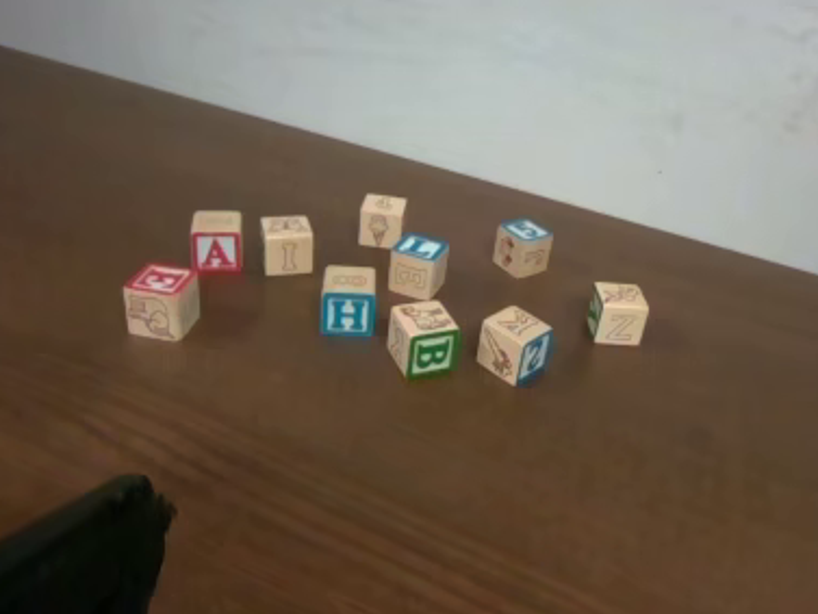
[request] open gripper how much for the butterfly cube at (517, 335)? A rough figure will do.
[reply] approximately 46 millimetres
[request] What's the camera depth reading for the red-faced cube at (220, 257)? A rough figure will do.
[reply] approximately 455 millimetres
